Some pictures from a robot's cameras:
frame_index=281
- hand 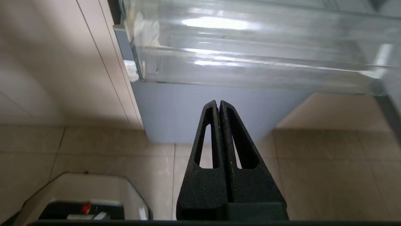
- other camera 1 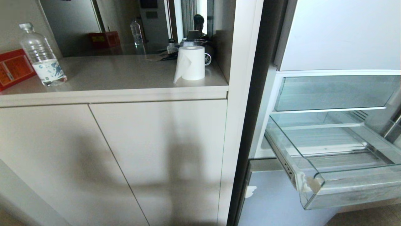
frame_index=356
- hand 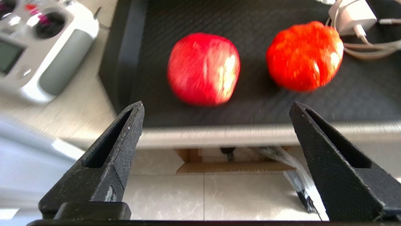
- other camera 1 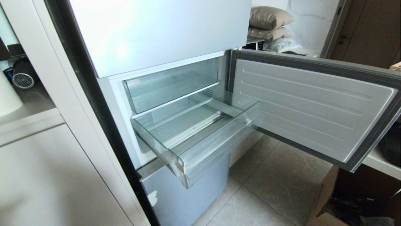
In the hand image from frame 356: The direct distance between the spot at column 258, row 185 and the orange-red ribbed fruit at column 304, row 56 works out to 929 mm.
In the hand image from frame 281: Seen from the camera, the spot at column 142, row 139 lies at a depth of 1127 mm.
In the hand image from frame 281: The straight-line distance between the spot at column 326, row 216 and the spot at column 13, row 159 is 1635 mm.
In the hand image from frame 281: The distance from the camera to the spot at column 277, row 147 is 1188 mm.
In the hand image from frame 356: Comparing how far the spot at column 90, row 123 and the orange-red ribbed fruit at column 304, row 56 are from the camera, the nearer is the orange-red ribbed fruit at column 304, row 56.
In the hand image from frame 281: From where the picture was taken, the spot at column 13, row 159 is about 1025 mm away.
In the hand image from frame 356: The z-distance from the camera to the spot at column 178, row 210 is 979 mm.
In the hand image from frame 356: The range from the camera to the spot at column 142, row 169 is 1073 mm.
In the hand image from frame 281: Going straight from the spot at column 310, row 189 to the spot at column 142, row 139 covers 965 mm.
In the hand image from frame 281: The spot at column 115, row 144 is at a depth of 1109 mm.
